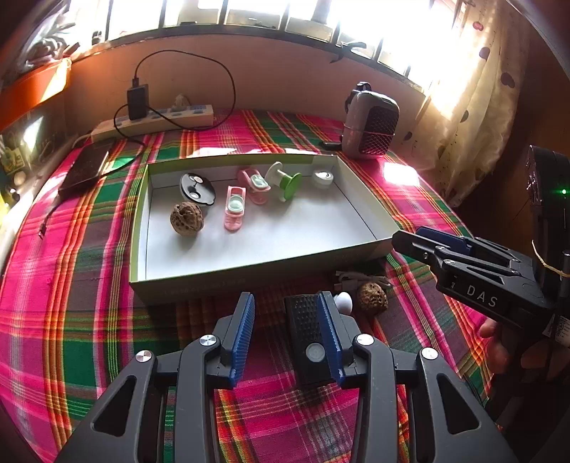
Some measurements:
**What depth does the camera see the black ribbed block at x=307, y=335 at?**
13.3 centimetres

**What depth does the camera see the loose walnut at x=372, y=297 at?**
16.2 centimetres

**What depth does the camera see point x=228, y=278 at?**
14.4 centimetres

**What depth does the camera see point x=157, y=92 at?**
35.2 centimetres

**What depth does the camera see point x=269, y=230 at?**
21.4 centimetres

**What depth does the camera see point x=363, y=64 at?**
42.3 centimetres

